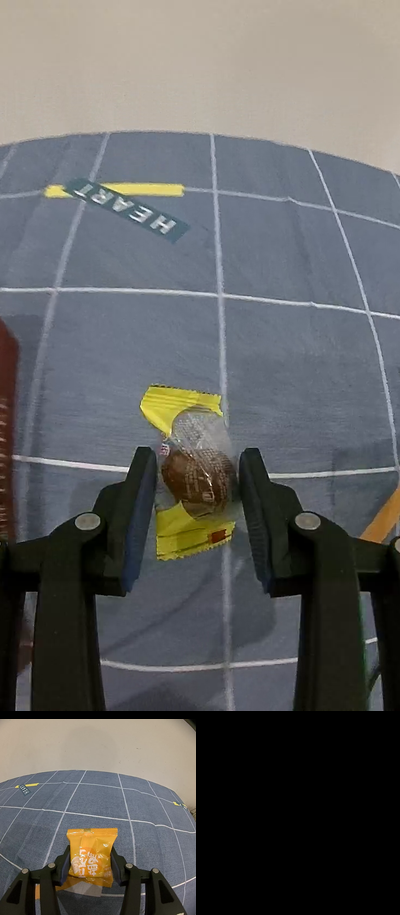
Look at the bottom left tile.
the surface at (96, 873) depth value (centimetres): 8.5
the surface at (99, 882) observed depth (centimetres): 8.9
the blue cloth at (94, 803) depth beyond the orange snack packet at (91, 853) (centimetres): 10.1
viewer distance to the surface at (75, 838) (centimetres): 10.8
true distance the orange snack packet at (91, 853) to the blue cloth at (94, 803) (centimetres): 12.2
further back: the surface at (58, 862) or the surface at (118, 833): surface at (118, 833)
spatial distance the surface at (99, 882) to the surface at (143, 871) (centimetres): 5.3
